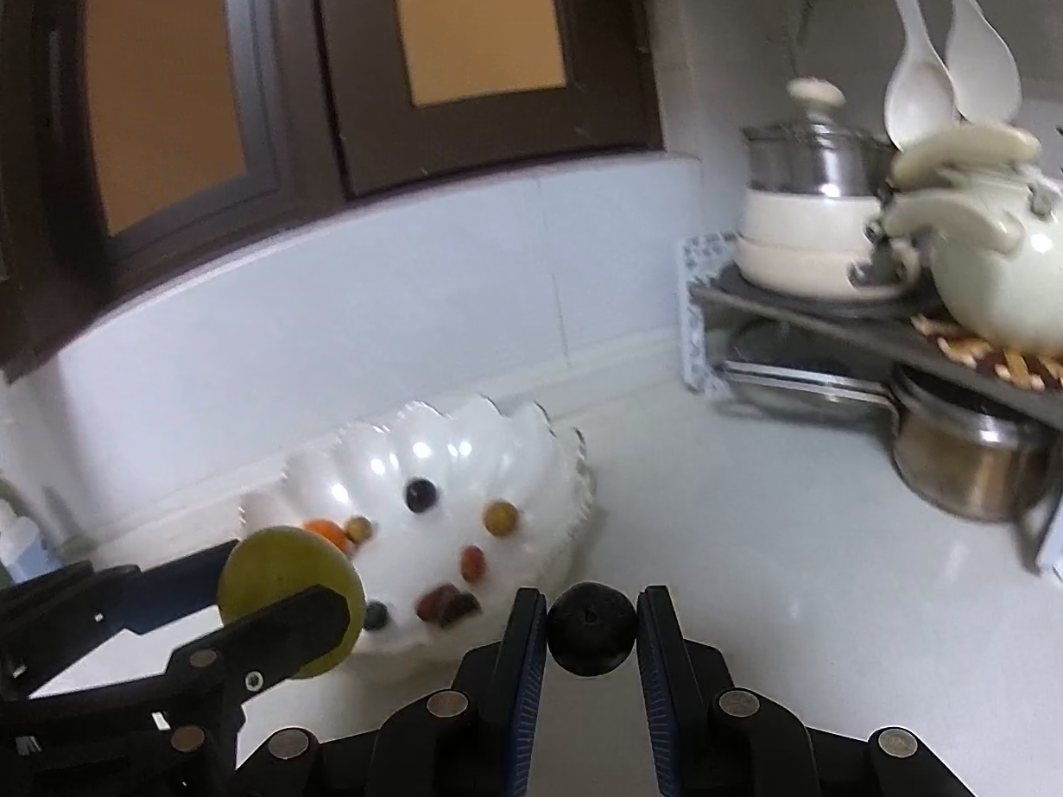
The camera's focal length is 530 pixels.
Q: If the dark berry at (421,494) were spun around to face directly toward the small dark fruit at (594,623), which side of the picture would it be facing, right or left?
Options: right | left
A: right
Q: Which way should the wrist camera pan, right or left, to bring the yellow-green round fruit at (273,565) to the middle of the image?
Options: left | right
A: left
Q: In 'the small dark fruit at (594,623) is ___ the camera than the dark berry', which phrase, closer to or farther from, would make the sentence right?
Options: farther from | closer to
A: closer to
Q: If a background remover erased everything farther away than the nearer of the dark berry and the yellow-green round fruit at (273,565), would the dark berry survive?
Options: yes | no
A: no
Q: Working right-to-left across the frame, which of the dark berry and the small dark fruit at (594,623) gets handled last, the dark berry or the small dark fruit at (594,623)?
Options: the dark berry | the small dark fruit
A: the dark berry
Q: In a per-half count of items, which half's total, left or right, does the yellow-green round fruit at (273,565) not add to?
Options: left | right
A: right
